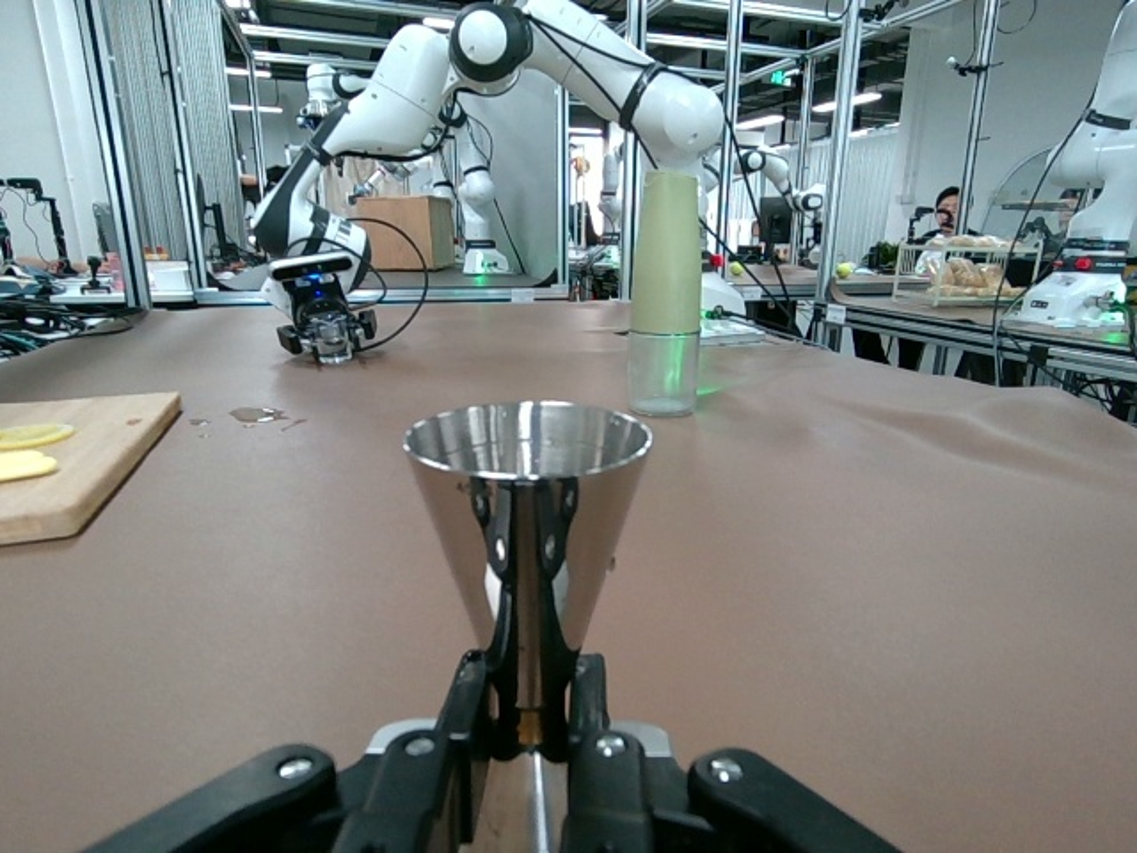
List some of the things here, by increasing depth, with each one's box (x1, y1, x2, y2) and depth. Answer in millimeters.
1. yellow slice: [0, 450, 57, 482], 461 mm
2. yellow slice: [0, 423, 75, 451], 533 mm
3. wooden cutting board: [0, 393, 181, 546], 554 mm
4. light green cylinder: [631, 171, 702, 334], 666 mm
5. glass cup: [629, 331, 700, 416], 691 mm
6. white wire basket: [892, 236, 1043, 306], 1895 mm

